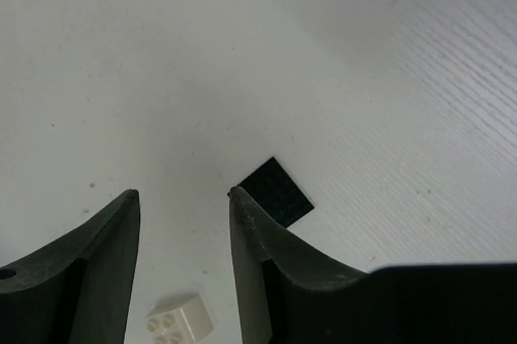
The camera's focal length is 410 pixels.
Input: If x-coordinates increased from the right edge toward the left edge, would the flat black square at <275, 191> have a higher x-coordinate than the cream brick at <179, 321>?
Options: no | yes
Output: no
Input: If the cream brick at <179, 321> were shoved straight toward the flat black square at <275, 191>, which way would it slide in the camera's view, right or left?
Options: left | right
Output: right
